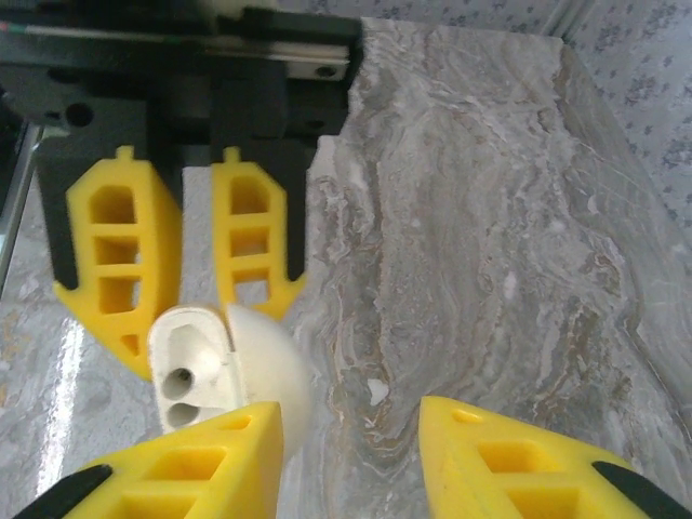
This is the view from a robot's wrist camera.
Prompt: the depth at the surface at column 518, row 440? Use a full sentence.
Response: The estimated depth of the surface at column 518, row 440 from the camera is 70 millimetres.

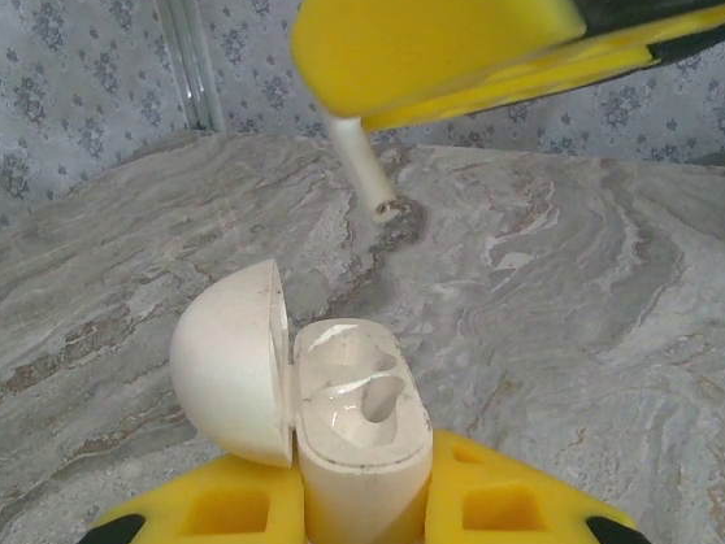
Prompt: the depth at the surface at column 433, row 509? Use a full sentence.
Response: The estimated depth of the surface at column 433, row 509 from the camera is 64 millimetres.

